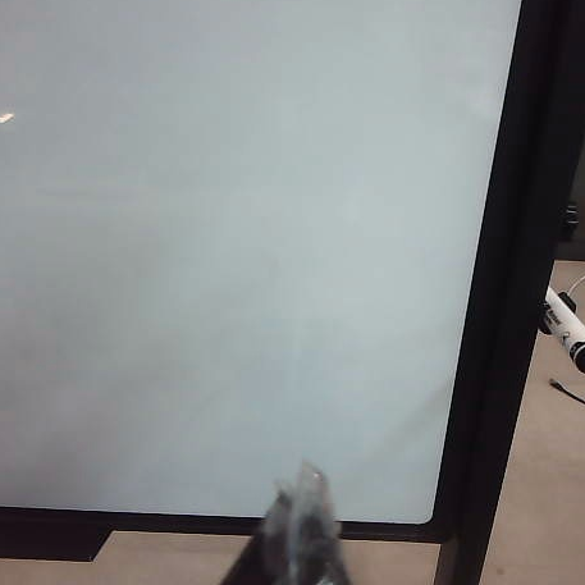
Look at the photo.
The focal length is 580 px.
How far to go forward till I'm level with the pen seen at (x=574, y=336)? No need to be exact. Around 16 cm forward.
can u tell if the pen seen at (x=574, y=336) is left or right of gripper The pen seen at (x=574, y=336)? right.
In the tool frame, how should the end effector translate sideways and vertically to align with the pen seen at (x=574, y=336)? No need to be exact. Move the gripper 11 cm right and 9 cm down.
